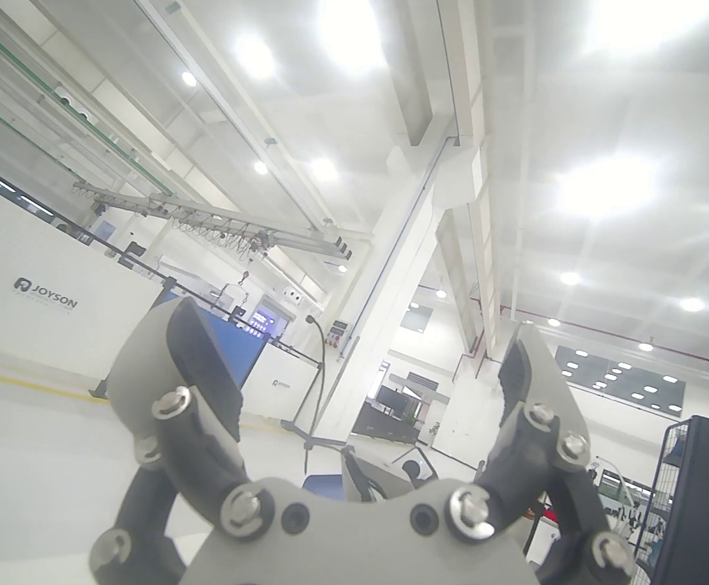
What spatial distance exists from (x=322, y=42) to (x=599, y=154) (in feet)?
13.55

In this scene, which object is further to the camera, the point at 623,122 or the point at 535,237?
the point at 535,237

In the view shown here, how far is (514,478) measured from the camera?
0.07 m

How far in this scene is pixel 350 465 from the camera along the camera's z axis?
0.672 ft

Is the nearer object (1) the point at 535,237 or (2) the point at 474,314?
(1) the point at 535,237

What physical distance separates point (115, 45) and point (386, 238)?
4.71 m

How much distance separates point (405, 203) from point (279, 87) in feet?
8.23

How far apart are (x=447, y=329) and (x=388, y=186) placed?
385.1cm

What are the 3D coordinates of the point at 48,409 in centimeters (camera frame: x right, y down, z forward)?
(-208.0, 78.6, 195.6)

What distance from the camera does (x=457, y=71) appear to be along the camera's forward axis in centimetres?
412.6

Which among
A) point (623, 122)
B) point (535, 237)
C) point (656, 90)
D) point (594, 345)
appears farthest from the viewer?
point (594, 345)

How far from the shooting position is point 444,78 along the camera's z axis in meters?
4.43

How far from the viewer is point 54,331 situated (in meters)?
2.25

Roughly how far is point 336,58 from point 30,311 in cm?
418.6

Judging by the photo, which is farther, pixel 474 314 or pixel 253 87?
pixel 474 314

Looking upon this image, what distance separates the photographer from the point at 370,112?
4619 millimetres

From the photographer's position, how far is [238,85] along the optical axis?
3.98m

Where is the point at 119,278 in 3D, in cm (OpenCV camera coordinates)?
(-195.0, -11.5, 252.6)

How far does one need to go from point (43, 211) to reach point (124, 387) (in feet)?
10.97

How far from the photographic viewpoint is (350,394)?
190.42 inches

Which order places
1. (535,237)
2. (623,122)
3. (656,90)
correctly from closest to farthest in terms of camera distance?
1. (656,90)
2. (623,122)
3. (535,237)

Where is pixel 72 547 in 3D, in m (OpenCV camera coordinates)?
(-1.143, 1.021, 1.092)

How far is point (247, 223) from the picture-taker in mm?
5195
